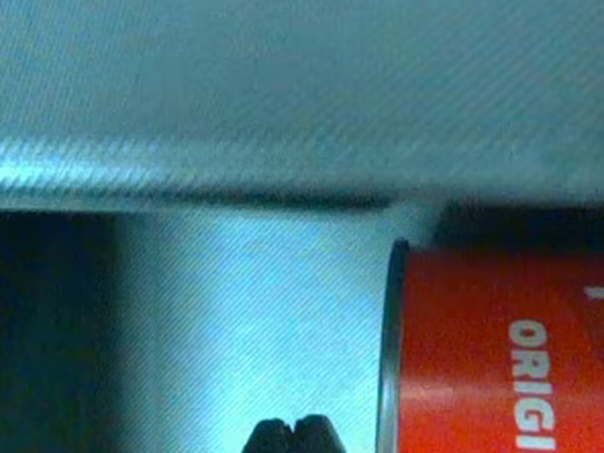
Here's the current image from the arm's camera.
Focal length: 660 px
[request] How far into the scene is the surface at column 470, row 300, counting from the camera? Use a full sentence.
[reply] The distance from the camera to the surface at column 470, row 300 comes out to 9.1 cm.
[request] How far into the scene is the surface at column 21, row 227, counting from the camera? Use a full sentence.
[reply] The distance from the camera to the surface at column 21, row 227 comes out to 13.0 cm.
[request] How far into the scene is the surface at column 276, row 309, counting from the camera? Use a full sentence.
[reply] The distance from the camera to the surface at column 276, row 309 comes out to 14.7 cm.
